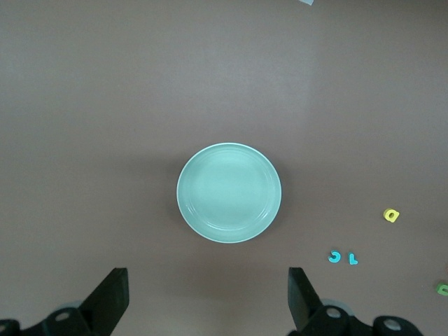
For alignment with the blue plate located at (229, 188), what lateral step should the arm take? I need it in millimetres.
16 mm right
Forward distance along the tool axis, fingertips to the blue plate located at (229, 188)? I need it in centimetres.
37.0 cm
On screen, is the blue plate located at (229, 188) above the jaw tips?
yes
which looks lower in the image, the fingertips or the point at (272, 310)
the point at (272, 310)
